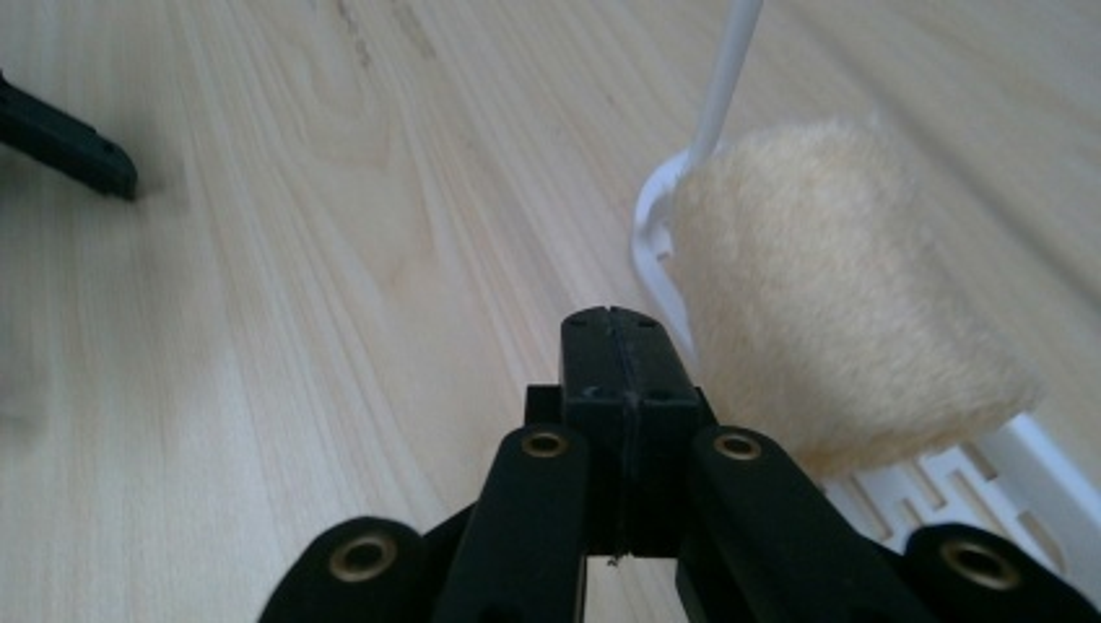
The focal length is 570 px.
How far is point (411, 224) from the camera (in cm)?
19.9
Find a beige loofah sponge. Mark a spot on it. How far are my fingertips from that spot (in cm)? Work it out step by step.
Where the fingertips would meet: at (594, 344), depth ≈ 11.2 cm
Beige loofah sponge: at (855, 362), depth ≈ 11.6 cm
Forward = object depth - fingertip depth = 11.6 - 11.2 = 0.4 cm
Right of the fingertips ≈ 5.4 cm
Down from the fingertips ≈ 0.4 cm
Straight-line distance = sqrt(forward^2 + right^2 + down^2) = sqrt(0.4^2 + 5.4^2 + 0.4^2) = 5.4 cm
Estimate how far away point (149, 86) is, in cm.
23.6
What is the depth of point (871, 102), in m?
0.225
